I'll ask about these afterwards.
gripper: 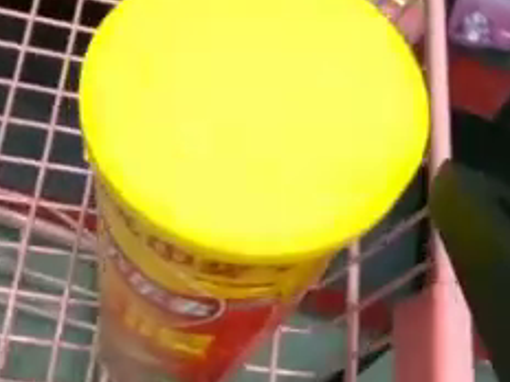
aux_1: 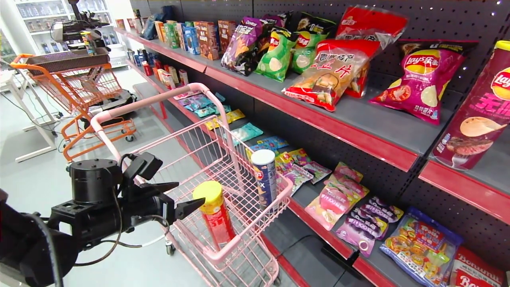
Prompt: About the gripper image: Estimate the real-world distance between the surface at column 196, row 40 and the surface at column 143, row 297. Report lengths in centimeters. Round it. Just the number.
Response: 7

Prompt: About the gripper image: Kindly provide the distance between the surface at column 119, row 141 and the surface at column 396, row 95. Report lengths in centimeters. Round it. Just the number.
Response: 6

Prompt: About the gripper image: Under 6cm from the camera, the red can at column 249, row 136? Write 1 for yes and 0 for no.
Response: 0

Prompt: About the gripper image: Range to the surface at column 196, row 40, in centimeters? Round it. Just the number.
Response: 15

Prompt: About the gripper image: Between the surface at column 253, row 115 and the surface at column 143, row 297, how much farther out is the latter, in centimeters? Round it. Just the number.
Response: 3

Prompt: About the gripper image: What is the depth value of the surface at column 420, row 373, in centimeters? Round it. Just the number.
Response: 25

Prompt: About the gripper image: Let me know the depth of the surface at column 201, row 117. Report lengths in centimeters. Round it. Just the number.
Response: 14

